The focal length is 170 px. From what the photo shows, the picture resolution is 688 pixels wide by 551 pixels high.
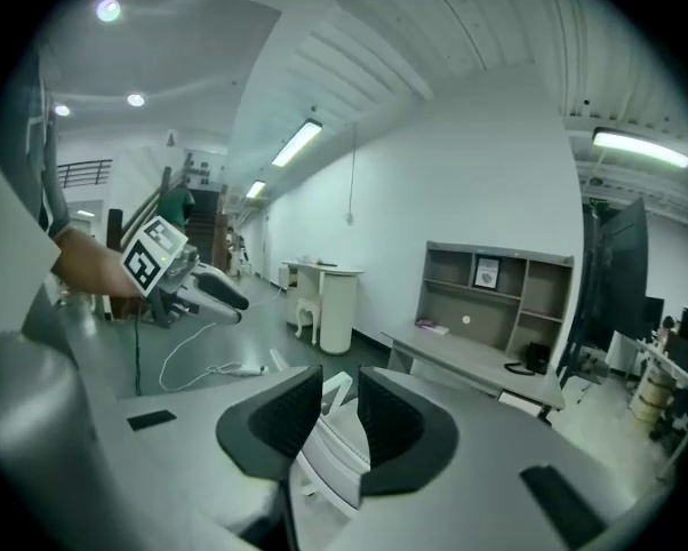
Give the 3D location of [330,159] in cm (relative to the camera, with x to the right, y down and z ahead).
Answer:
(-18.4, -165.5, 218.1)

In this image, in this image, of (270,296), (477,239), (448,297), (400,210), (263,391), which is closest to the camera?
(263,391)

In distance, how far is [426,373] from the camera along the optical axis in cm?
111.8

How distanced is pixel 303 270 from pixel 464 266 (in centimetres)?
149.2

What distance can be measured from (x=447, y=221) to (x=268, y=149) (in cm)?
297.5

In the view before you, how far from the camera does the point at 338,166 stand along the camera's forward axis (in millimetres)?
2042

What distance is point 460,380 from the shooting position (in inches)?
26.12

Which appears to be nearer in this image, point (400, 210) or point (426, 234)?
point (426, 234)

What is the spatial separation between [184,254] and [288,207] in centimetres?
351.6

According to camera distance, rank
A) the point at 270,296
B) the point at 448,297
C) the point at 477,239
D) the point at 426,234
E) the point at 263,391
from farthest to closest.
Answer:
the point at 270,296
the point at 426,234
the point at 448,297
the point at 477,239
the point at 263,391

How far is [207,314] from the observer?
206 mm

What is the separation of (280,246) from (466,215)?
3455mm

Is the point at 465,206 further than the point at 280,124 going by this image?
No

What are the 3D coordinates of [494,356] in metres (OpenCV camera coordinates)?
(0.846, 0.448, 0.725)

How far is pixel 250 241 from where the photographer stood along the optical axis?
4.981 meters

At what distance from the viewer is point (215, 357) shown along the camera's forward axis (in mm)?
1067

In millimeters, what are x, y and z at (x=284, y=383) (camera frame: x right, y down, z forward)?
(-30, 54, 75)

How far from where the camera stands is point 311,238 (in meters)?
2.571

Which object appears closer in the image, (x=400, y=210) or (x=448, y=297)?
(x=448, y=297)

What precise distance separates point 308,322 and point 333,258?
0.853 m

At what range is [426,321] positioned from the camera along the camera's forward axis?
3.675 ft

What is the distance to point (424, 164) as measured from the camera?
3.913 feet

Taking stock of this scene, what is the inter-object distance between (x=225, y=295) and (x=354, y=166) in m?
2.068
